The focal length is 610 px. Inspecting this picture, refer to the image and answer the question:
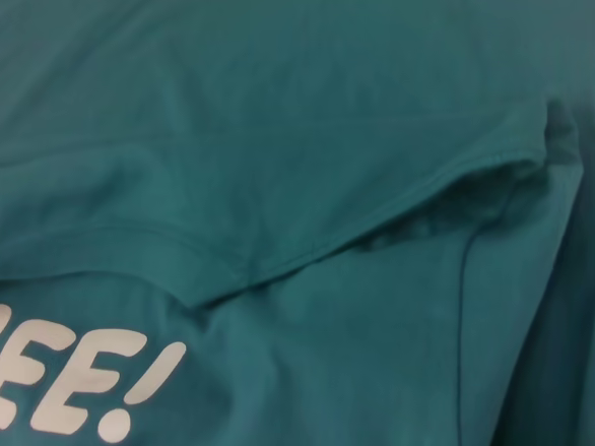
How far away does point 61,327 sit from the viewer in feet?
1.02

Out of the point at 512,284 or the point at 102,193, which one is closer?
the point at 512,284

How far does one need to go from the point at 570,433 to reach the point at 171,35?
32.9 centimetres

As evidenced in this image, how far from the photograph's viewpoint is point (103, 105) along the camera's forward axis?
1.297 feet

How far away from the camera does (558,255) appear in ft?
0.76

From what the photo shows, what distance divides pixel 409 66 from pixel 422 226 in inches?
3.79

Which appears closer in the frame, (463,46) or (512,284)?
(512,284)

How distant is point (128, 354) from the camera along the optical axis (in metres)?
0.29

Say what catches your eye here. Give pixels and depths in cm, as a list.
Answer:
- overlapping hem (374, 225): 26.8 cm

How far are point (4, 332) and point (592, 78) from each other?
1.014 feet

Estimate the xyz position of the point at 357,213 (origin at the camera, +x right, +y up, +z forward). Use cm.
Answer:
(2.7, 0.4, 27.6)

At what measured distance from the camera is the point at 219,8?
401 mm

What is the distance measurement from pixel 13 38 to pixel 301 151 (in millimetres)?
304

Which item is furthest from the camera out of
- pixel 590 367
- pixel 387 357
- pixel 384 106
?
pixel 384 106

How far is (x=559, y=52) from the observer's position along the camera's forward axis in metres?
0.28

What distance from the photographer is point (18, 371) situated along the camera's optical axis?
0.31 metres

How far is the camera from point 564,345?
8.53 inches

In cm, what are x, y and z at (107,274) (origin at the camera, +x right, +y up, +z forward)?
(-9.8, -2.7, 31.8)
